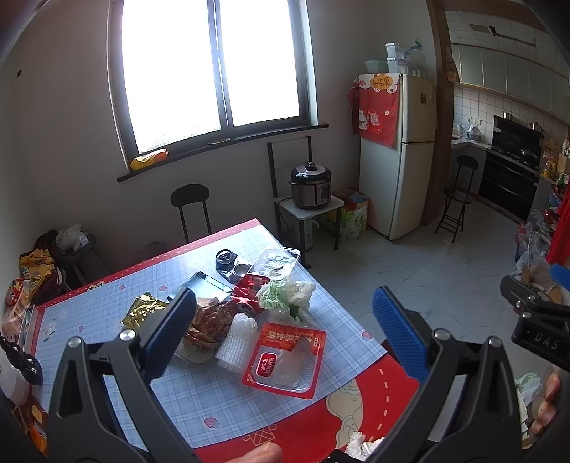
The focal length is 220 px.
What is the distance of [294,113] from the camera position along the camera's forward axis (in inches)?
64.15

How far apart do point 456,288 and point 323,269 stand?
1063 mm

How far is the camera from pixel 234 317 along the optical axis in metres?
0.41

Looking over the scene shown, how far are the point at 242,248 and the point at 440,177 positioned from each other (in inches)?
77.99

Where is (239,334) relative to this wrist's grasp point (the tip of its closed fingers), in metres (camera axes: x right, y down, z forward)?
(-0.088, 0.167, 0.248)

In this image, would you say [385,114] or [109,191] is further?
[385,114]

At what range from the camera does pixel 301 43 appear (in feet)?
4.25

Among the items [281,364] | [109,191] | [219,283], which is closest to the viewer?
[281,364]

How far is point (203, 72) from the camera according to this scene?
3.690 ft

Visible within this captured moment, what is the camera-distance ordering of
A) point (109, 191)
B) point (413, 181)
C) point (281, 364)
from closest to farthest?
point (281, 364), point (109, 191), point (413, 181)

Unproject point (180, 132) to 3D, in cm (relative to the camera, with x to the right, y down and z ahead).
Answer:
(-71.1, -65.2, 125.9)

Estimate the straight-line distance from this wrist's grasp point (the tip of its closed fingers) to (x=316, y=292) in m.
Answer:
0.41

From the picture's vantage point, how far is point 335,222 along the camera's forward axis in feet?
5.60

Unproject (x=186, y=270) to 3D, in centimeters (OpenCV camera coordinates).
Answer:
(-30.8, 13.1, 62.5)

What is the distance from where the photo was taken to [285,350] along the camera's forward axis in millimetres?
355

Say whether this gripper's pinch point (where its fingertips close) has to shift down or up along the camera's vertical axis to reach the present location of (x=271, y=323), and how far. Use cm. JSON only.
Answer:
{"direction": "down", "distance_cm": 15.2}

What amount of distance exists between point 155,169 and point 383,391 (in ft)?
4.82

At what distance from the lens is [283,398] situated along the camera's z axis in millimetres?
308

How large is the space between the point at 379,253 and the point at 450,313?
768mm

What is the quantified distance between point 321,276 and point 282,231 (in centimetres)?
52.9

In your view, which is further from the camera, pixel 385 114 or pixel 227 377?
pixel 385 114

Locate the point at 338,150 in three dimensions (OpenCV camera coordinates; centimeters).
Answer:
(46.1, -67.8, 178.2)

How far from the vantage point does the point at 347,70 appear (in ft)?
4.73

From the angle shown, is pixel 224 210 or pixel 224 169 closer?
pixel 224 169

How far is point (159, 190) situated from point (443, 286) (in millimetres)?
2076

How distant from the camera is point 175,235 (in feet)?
4.66

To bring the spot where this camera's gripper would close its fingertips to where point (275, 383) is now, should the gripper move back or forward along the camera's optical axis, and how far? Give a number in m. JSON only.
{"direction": "forward", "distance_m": 0.199}
